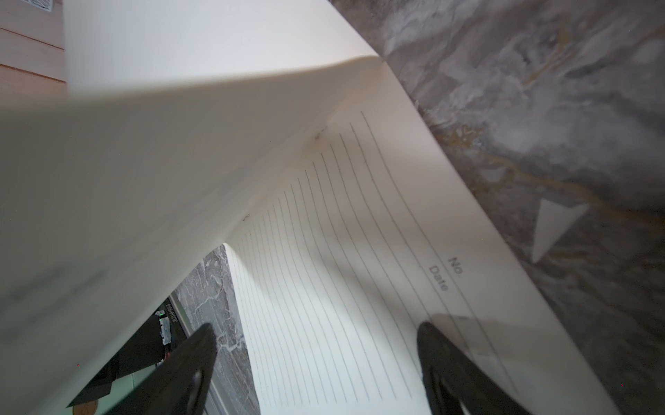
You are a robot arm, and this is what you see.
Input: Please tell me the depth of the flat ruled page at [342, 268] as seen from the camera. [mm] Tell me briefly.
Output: About 129 mm.
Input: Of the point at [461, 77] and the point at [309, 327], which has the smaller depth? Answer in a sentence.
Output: The point at [461, 77] is closer to the camera.
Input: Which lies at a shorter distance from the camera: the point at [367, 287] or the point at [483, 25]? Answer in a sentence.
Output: The point at [483, 25] is nearer.
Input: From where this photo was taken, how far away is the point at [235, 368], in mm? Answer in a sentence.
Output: That's 214 mm.
